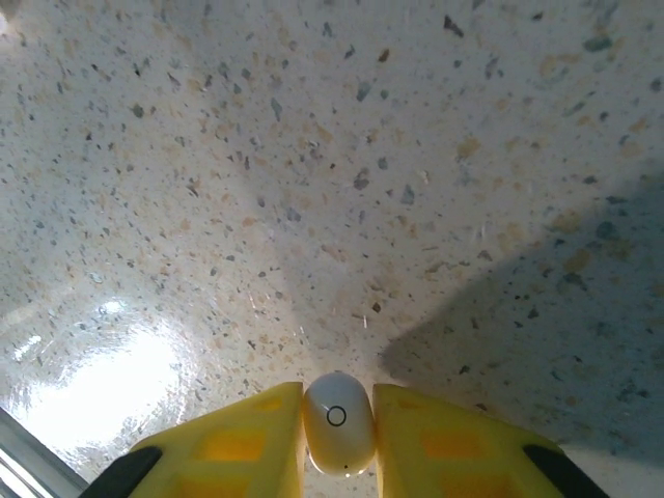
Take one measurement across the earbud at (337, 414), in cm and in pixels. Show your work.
Real span ~ 2.2 cm
Endpoints: (329, 373), (349, 475)
Apparent span = sqrt((349 - 329)**2 + (475 - 373)**2) = 104 px
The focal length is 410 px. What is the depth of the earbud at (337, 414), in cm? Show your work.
Depth = focal length * real span / apparent span = 410 * 2.2 / 104 = 8.7 cm
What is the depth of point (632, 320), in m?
0.066
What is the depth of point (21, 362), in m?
0.188
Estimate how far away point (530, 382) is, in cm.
7.8
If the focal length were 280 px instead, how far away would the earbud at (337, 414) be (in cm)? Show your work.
Depth = focal length * real span / apparent span = 280 * 2.2 / 104 = 5.9 cm
